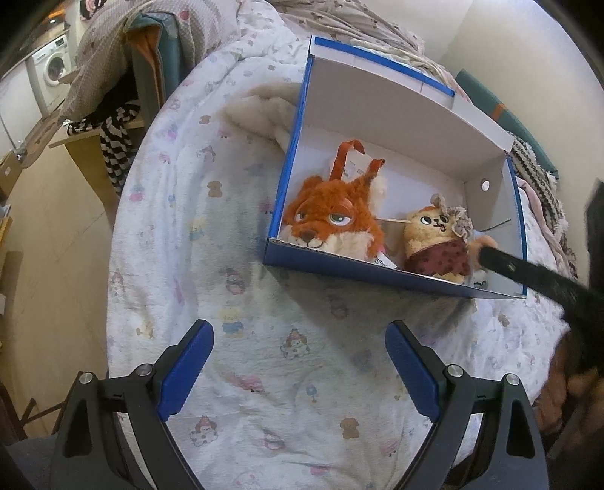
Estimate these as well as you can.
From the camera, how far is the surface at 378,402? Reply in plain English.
The camera is 211 mm from the surface at 378,402.
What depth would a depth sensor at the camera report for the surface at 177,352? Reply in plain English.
79 mm.
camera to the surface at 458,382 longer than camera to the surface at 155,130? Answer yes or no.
no
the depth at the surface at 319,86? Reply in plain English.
Estimated at 233 mm.
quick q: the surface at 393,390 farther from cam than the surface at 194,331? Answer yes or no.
yes
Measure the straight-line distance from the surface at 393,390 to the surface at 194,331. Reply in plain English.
233 mm
